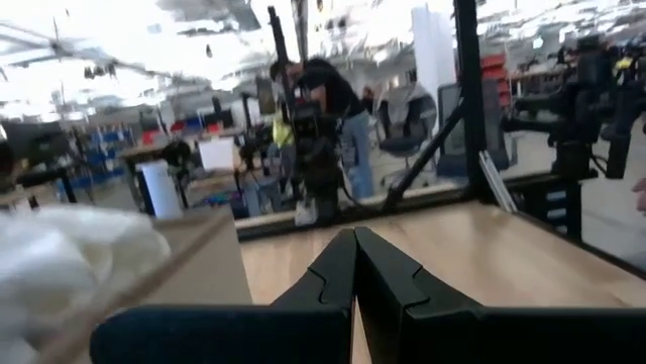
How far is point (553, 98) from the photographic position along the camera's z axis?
32.29 inches

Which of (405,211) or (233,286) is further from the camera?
(405,211)

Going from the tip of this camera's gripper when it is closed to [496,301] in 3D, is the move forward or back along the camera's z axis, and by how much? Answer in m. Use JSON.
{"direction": "forward", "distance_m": 0.307}

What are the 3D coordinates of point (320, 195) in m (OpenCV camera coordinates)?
(-0.013, 0.023, 0.784)

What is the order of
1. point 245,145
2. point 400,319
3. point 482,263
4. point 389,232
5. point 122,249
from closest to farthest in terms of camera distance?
point 400,319 → point 122,249 → point 482,263 → point 389,232 → point 245,145

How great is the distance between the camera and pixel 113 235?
0.19 metres

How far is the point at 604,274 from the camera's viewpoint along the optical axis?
431 mm

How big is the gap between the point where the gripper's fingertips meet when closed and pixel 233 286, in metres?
0.16

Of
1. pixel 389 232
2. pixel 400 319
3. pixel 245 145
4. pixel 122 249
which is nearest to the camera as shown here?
pixel 400 319

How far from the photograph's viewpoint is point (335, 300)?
0.06 meters

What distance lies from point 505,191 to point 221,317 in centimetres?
80.0

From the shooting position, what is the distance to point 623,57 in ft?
2.32

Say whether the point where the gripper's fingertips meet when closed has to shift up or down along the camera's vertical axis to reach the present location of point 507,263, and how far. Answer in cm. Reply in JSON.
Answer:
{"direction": "down", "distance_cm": 10.0}

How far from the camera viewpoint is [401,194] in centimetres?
79.6

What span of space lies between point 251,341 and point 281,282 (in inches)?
21.90

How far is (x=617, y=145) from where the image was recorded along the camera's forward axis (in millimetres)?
725

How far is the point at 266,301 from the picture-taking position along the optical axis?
1.688 ft

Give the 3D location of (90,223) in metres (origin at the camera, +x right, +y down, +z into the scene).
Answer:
(-0.141, 0.023, 0.194)

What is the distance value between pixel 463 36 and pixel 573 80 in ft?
0.98

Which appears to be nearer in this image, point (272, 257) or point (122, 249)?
point (122, 249)

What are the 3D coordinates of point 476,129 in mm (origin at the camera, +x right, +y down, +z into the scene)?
(352, -130, 758)

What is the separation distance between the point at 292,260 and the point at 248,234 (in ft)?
0.68

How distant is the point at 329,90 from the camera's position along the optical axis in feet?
2.09

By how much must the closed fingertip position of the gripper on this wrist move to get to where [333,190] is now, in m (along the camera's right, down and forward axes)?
(0.008, -0.008, 0.666)

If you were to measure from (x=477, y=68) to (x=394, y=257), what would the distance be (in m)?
0.78

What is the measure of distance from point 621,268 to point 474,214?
29.2cm

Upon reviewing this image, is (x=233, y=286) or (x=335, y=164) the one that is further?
(x=335, y=164)
